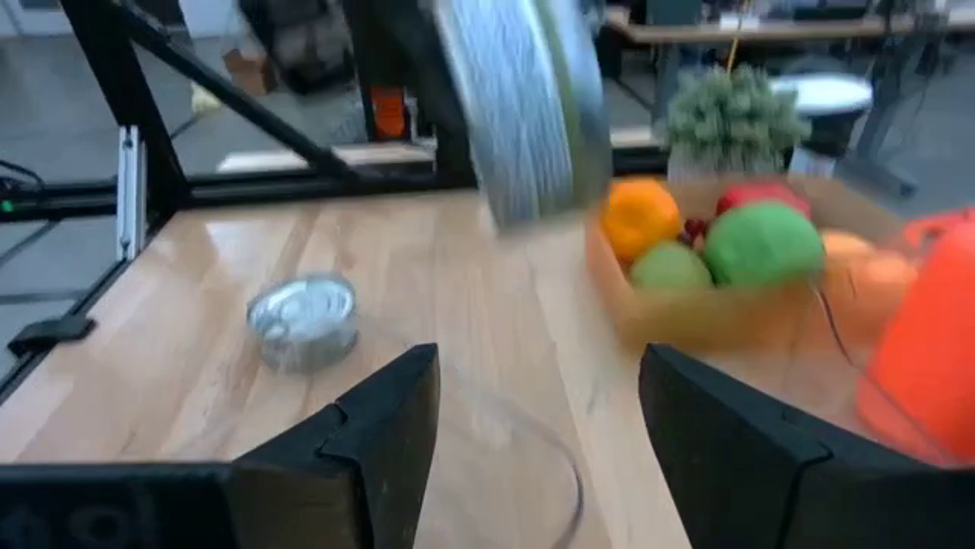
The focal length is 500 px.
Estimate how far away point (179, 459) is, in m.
0.32
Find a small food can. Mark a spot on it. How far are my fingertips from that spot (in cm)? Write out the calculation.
Where the fingertips would meet: at (537, 362), depth ≈ 10.9 cm
Small food can: at (299, 313), depth ≈ 38.6 cm
Ahead = object depth - fingertip depth = 38.6 - 10.9 = 27.7 cm
Right of the fingertips ≈ -15.9 cm
Down from the fingertips ≈ 0.9 cm
Distance = sqrt(ahead^2 + right^2 + down^2) = sqrt(27.7^2 + (-15.9)^2 + 0.9^2) = 32.0 cm
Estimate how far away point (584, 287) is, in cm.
45.7
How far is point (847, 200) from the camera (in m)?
0.45
